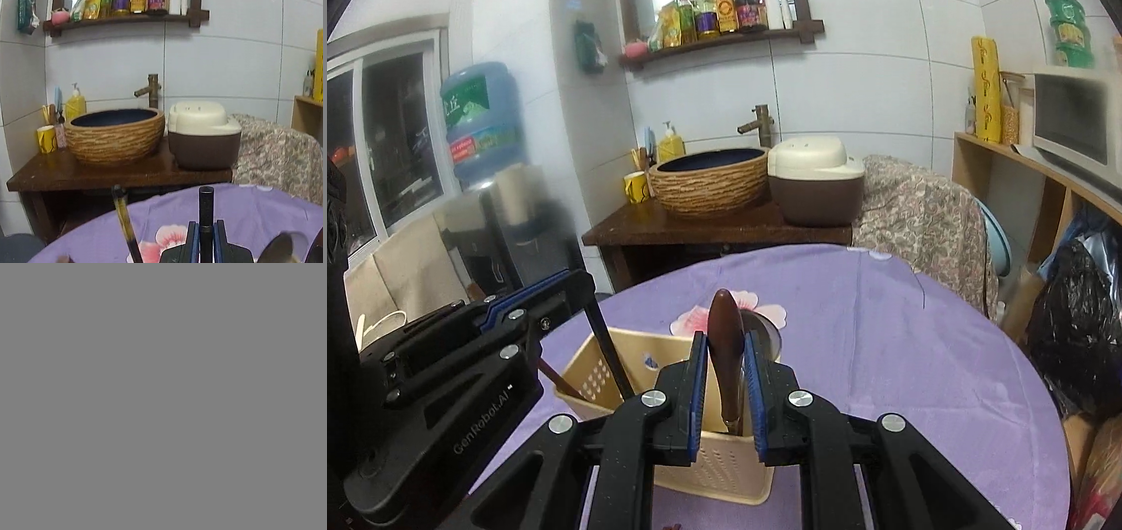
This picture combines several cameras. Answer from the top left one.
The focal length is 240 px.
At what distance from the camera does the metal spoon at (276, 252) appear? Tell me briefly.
0.158 m.

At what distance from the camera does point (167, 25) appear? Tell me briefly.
1.064 m.

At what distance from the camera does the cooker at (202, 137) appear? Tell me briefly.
0.676 m.

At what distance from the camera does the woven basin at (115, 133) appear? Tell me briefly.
0.732 m.

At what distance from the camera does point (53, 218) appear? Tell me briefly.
0.820 m.

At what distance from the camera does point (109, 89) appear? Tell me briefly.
1.125 m.

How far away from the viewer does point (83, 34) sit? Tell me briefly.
Roughly 1.058 m.

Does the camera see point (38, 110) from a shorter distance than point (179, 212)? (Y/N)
N.

